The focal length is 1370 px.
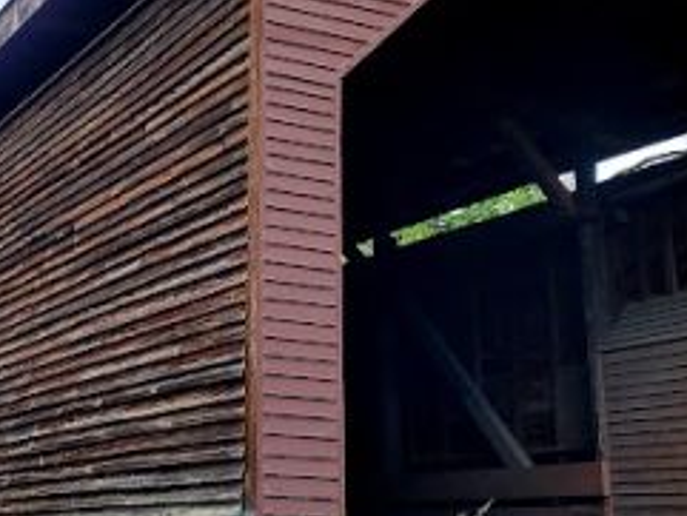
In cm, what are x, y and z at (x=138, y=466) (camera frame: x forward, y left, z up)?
(729, 110, -112)

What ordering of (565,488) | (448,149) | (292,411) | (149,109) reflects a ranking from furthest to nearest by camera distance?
(448,149) → (565,488) → (149,109) → (292,411)

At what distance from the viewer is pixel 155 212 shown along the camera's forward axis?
782cm

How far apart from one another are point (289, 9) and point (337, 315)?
5.09 feet

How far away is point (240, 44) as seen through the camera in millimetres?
7073

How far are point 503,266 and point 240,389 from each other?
256 inches

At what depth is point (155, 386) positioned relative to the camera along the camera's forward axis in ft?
24.2

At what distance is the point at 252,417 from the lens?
20.5 ft

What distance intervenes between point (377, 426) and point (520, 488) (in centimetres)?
286

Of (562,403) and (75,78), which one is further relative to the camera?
(562,403)

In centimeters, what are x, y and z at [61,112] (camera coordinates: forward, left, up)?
(961, 202, 104)

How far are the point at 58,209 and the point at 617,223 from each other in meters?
4.62

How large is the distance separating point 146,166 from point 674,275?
459 cm

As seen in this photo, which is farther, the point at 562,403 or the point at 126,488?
the point at 562,403

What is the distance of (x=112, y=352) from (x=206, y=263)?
125cm

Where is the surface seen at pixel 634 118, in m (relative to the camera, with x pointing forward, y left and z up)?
(11.53, -2.35, 1.15)

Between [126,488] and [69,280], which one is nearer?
[126,488]

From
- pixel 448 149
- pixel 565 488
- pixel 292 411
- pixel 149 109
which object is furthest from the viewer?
pixel 448 149

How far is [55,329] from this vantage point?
888 cm

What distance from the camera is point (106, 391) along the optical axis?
792 cm

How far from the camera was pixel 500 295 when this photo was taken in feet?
41.7

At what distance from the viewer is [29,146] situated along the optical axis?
1014 centimetres

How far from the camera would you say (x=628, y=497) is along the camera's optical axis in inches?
417
